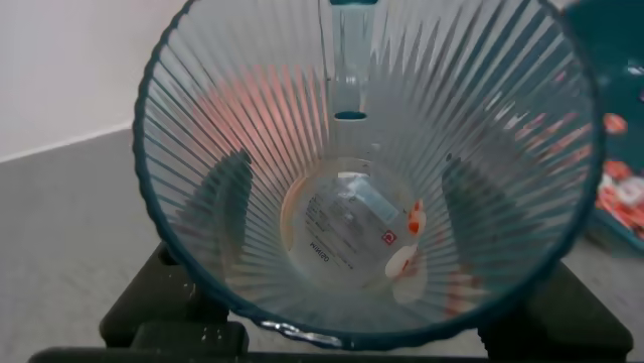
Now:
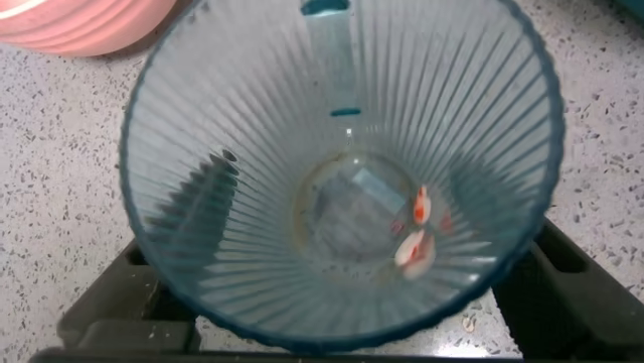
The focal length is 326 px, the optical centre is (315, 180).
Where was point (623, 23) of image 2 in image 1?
[582, 234]
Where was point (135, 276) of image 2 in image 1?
on the gripper
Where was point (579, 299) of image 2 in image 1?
on the gripper
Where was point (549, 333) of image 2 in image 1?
on the gripper
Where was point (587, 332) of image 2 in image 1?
on the gripper
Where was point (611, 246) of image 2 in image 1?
out of view
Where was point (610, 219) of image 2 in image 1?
out of view
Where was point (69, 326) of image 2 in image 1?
on the gripper
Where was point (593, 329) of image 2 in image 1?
on the gripper
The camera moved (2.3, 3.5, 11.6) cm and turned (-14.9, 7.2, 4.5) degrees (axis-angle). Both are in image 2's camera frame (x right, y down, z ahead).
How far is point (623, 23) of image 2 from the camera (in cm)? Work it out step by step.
Same point in image 1: (582, 234)
Lens distortion: small
With the camera's turn undone = (582, 234) rotated by (14.9, -7.2, -4.5) degrees = (519, 130)
Disparity in y = 130 - 23 = 107 px
Pixels from centre = 130 - 180 = -50 px
Depth = (focal length · move down - pixels from centre · move ahead) / disparity = (326 · 3.5 - (-50) · 11.6) / 107 = (1141 - (-580)) / 107 = 1721 / 107 = 16.1 cm
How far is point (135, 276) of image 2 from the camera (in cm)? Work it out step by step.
Same point in image 1: it moves with the camera, so can't triangulate
Estimated depth ≈ 7.3 cm
